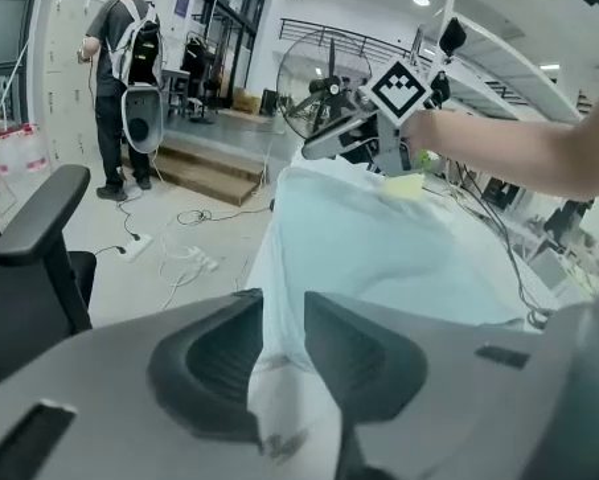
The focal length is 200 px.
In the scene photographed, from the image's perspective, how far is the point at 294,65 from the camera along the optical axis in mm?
937

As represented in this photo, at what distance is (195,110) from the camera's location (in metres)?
2.89

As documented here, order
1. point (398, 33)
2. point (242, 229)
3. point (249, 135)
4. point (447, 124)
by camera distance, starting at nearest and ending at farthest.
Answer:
1. point (447, 124)
2. point (242, 229)
3. point (249, 135)
4. point (398, 33)

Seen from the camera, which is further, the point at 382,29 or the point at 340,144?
the point at 382,29

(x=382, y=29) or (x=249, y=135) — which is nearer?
(x=249, y=135)

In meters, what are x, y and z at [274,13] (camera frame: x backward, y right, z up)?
(-3.603, -0.616, 6.711)

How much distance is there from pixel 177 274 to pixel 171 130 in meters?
2.05

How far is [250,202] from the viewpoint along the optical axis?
1708mm

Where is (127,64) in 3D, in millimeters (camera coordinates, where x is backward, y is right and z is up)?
(-596, -962, 933)

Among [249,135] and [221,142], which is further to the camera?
[249,135]

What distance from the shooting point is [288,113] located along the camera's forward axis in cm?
112.6

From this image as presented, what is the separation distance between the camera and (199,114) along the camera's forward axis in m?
2.82

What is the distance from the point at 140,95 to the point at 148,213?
81.9cm

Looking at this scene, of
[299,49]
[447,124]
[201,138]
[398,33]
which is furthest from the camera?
[398,33]

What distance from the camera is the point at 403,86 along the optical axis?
7.01 inches

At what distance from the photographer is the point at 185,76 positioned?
2098mm

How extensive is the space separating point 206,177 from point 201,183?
120 millimetres

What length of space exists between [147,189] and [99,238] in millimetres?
657

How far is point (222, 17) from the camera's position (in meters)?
2.48

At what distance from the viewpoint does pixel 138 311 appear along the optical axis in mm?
739

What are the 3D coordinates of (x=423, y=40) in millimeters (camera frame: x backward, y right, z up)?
(-1067, 1173, 1671)

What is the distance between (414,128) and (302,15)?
7.57 metres

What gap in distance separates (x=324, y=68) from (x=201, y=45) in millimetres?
2970
